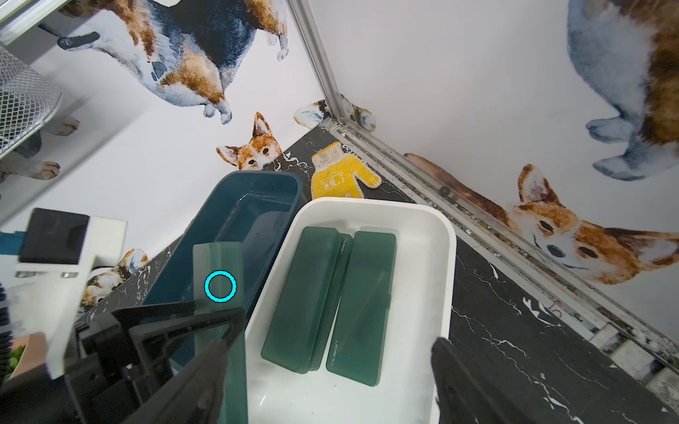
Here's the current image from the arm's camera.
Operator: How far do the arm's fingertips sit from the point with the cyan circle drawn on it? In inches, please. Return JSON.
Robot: {"value_in": 5.4}
